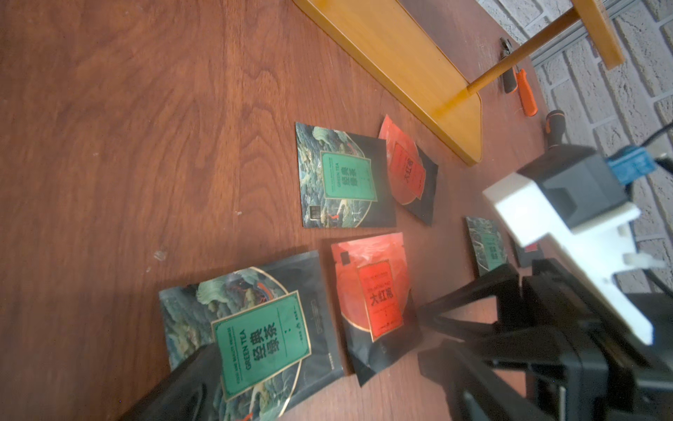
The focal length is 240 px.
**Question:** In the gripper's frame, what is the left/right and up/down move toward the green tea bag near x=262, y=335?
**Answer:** 40 millimeters left, 31 millimeters down.

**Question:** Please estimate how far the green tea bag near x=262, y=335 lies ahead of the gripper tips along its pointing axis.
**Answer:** 30 millimeters.

